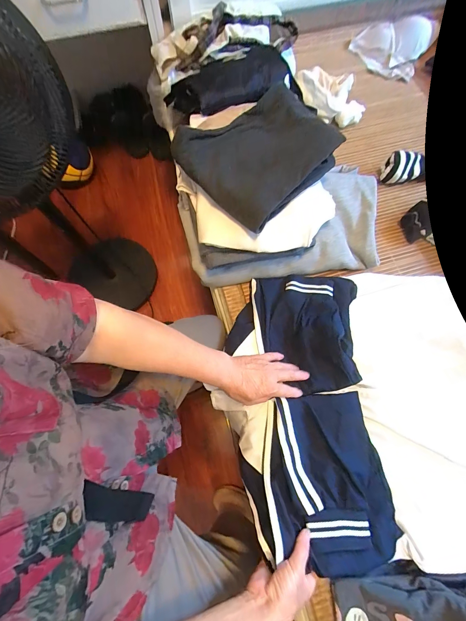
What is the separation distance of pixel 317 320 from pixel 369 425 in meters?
0.211

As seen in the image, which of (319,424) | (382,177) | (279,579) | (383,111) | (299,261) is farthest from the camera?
(383,111)

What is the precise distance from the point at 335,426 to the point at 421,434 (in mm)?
157

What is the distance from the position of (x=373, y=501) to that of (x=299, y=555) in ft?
0.500

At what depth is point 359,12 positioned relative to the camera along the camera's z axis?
0.789 meters

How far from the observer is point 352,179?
60.6 centimetres

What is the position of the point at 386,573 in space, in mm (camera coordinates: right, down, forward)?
(243, 417, 439)

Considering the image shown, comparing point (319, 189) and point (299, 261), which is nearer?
point (319, 189)

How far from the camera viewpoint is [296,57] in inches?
30.78

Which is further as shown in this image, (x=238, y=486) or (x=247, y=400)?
(x=238, y=486)

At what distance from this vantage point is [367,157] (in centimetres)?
74.3

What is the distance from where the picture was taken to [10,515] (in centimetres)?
18.6

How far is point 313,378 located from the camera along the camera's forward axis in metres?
0.509

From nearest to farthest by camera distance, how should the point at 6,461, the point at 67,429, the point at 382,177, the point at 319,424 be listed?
the point at 6,461 < the point at 67,429 < the point at 319,424 < the point at 382,177

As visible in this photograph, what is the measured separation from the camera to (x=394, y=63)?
814 mm

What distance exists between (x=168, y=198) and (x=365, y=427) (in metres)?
1.190

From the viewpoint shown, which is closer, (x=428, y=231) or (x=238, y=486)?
(x=428, y=231)

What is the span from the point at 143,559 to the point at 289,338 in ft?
1.280

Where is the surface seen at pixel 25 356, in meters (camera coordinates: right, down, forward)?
(-0.165, 0.036, 0.220)

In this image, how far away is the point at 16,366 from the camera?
0.213 m

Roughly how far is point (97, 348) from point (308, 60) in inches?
38.97

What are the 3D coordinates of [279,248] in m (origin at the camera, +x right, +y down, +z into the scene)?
(0.084, -0.111, 0.496)

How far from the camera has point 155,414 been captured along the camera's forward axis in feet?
1.409
